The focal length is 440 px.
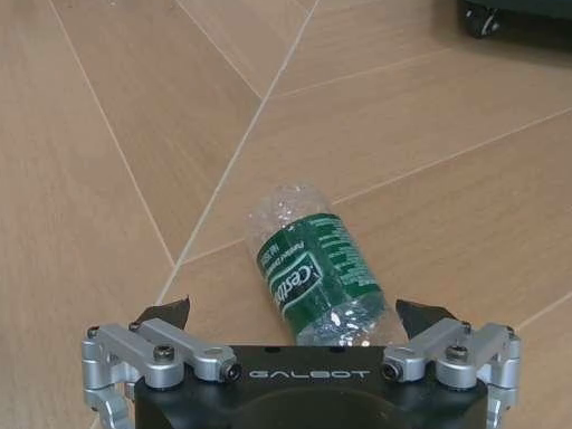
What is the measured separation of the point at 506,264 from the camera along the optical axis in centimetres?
30.9

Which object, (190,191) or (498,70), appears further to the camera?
(498,70)

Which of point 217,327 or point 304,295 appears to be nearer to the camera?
point 304,295

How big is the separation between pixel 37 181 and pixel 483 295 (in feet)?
1.09

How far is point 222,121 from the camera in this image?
0.38m

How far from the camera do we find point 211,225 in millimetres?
311

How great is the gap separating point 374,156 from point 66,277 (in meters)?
0.25

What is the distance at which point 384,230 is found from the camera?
0.32 meters

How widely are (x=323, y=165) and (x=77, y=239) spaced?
0.19 m

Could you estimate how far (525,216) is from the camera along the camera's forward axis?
0.34 metres

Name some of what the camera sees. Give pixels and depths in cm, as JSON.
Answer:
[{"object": "bottle", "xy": [317, 273], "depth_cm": 22.0}]

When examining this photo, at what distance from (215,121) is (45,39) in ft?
0.73

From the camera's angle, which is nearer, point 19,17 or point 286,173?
point 286,173

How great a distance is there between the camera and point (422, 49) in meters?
0.49

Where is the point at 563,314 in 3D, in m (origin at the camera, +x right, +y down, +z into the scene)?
(0.180, 0.065, 0.287)

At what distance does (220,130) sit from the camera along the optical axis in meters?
0.38

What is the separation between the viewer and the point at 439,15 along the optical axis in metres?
0.55

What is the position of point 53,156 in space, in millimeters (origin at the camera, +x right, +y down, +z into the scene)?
(-187, -46, 342)
